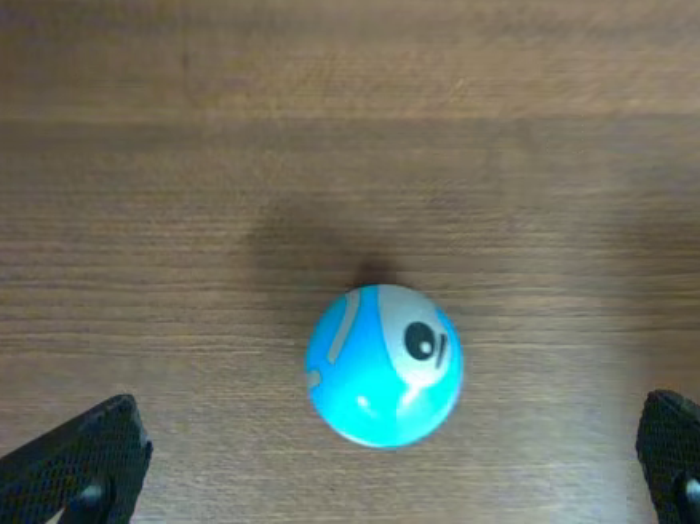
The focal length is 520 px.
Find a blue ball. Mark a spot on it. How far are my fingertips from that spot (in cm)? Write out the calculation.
Where the fingertips would meet: at (393, 421), depth ≈ 9.5 cm
Blue ball: at (384, 363), depth ≈ 17.8 cm
Forward = object depth - fingertip depth = 17.8 - 9.5 = 8.3 cm
Right of the fingertips ≈ -0.4 cm
Down from the fingertips ≈ 1.0 cm
Distance = √(forward² + right² + down²) = √(8.3² + (-0.4)² + 1.0²) = 8.4 cm
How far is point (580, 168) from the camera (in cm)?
23.9
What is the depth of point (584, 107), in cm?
24.0
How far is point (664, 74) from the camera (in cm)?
24.1
